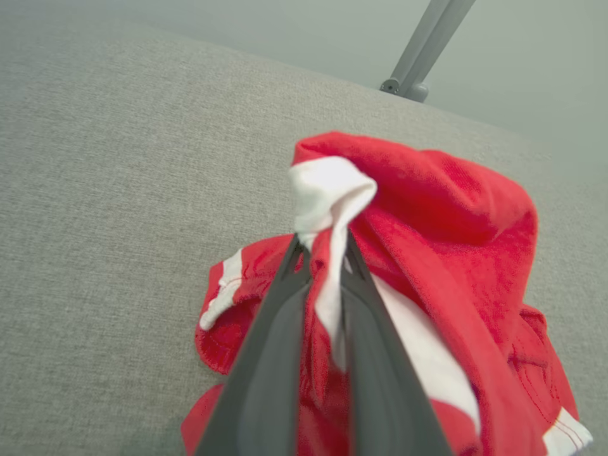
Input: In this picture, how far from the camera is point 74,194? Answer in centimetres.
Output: Point 74,194 is at a depth of 18.1 centimetres.
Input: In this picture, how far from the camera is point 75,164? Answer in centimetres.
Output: Point 75,164 is at a depth of 19.0 centimetres.
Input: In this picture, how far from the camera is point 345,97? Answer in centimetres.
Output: Point 345,97 is at a depth of 31.9 centimetres.
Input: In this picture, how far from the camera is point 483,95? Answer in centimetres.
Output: Point 483,95 is at a depth of 64.7 centimetres.
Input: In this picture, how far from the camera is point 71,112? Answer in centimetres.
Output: Point 71,112 is at a depth of 21.0 centimetres.
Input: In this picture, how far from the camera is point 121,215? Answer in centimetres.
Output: Point 121,215 is at a depth of 18.2 centimetres.
